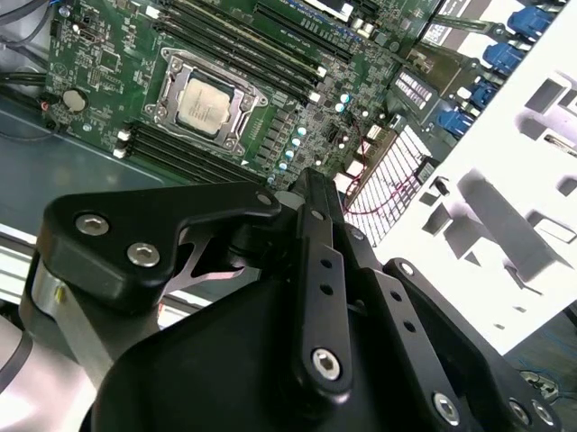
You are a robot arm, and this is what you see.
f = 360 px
Find the distance between the black linkage seen at <315, 297> and the camera.
a: 80 mm
b: 168 mm
a
Find the distance between the spot at <519, 270> and the camera.
a: 154 mm
b: 289 mm
b
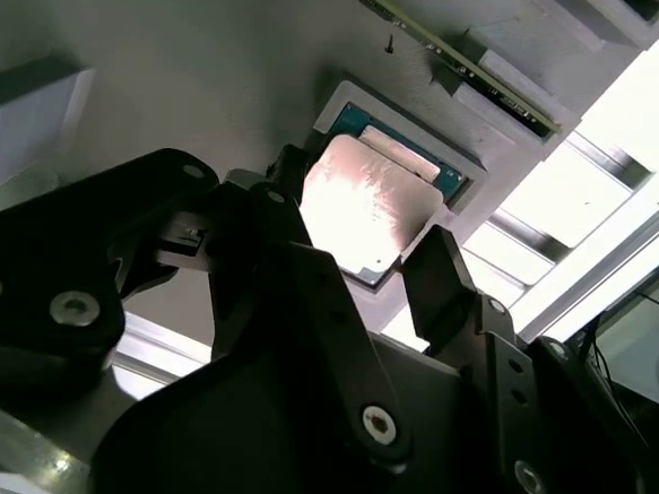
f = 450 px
Find the distance between the thin green-edged board seen at <469, 59> and the camera.
a: 81 mm
b: 120 mm
b
Find the distance between the spot at <447, 169> and the camera.
a: 38 mm
b: 143 mm
c: 277 mm
d: 74 mm
b
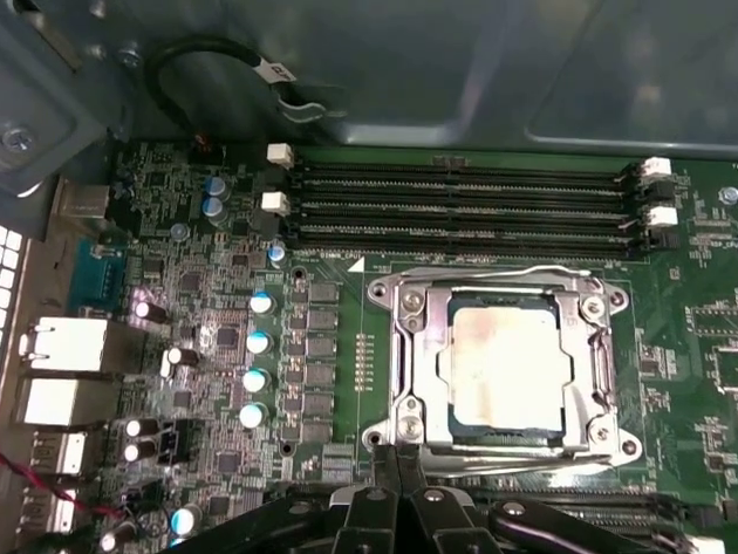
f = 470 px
Find the distance between the green board seen at <230, 230> and the camera.
a: 42 mm
b: 190 mm
c: 402 mm
d: 90 mm
b
Find the distance between the spot at <98, 354> and the camera.
a: 32 mm
b: 149 mm
c: 69 mm
b
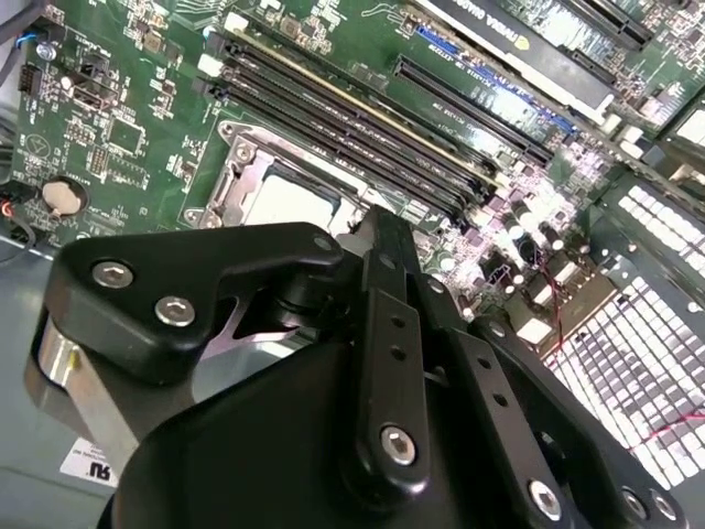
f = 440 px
Find the distance between the cpu seen at <289, 198> and the camera.
a: 231 mm
b: 446 mm
a
Find the distance between the spot at <477, 196> and the camera.
a: 224 mm
b: 332 mm
a
